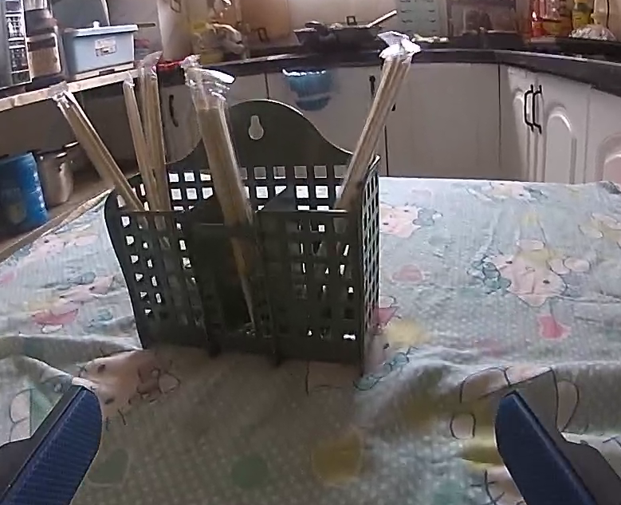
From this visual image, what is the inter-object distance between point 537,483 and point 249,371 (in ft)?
0.811

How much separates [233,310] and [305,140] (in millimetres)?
126

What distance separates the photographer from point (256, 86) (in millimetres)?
1699

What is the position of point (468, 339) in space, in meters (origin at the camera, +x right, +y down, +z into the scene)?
(0.109, 0.060, 0.323)

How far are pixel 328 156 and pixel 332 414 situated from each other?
0.560 ft

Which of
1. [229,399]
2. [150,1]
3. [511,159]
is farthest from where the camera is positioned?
[150,1]

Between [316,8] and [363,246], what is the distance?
211.9 cm

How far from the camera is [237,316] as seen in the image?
1.080 ft

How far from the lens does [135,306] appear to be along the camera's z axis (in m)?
0.344

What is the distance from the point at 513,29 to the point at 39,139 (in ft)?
6.450

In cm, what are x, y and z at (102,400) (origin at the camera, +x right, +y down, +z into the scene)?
(-13.7, 9.7, 29.2)

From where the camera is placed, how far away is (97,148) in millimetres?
310

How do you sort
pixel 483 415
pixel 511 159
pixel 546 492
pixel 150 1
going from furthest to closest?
1. pixel 150 1
2. pixel 511 159
3. pixel 483 415
4. pixel 546 492

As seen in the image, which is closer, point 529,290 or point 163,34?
point 529,290

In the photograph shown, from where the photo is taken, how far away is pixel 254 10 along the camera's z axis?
205.0 cm

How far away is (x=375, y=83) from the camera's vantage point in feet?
5.321

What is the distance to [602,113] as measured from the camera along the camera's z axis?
72.2 centimetres

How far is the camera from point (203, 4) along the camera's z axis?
209.2cm

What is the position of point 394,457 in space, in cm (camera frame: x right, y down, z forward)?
(4.3, 10.4, 23.3)

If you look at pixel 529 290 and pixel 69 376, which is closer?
pixel 69 376

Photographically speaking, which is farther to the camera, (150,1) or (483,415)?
(150,1)

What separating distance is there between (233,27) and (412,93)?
2.944 ft

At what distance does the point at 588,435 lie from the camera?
0.222 meters
